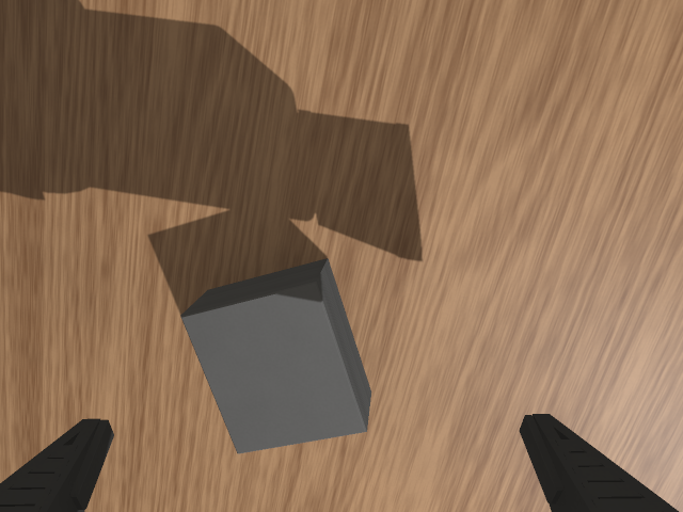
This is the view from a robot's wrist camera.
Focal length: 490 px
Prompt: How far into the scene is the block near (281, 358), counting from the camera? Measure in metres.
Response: About 0.151 m.

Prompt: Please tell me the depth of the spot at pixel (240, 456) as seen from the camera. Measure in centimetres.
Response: Close to 19.3 cm.

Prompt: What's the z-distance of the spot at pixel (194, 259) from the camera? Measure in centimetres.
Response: 17.1 cm from the camera.

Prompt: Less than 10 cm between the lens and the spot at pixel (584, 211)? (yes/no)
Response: No.

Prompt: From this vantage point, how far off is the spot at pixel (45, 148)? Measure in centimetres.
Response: About 16.5 cm from the camera.

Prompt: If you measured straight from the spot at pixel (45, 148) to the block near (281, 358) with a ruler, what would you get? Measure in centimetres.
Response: It's about 10.9 cm.

